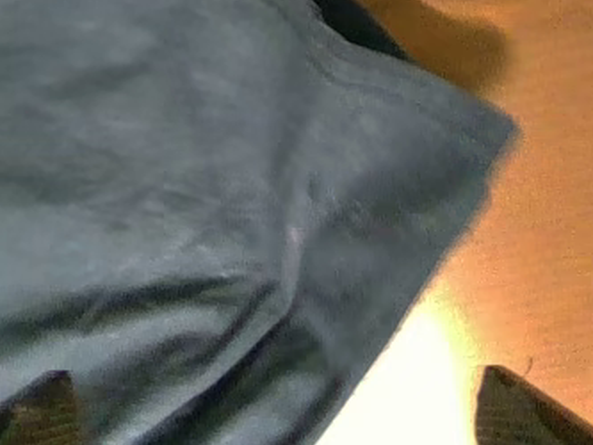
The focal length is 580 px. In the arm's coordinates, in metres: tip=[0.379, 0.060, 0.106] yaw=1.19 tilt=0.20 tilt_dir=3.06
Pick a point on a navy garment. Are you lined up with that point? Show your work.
Navy garment: at (70, 164)
Spot straight below the gripper: (292, 232)
Gap right in the picture ≈ -0.077 m
Gap up in the picture ≈ 0.022 m
Picture right, in the arm's axes = (cos(yaw), sin(yaw)) = (cos(1.19), sin(1.19)) = (0.372, 0.928)
Picture up, in the arm's axes = (-sin(yaw), cos(yaw)) = (-0.928, 0.372)
Move = gap right × picture right + gap up × picture up = -0.077 × (0.372, 0.928) + 0.022 × (-0.928, 0.372) = (-0.049, -0.063) m
New position = tip + move = (0.379, 0.060) + (-0.049, -0.063) = (0.330, -0.003) m
Length of the move = √((-0.049)² + (-0.063)²) = 0.080 m
Lined up (within 0.02 m)? 0.080 ≥ 0.02, so no
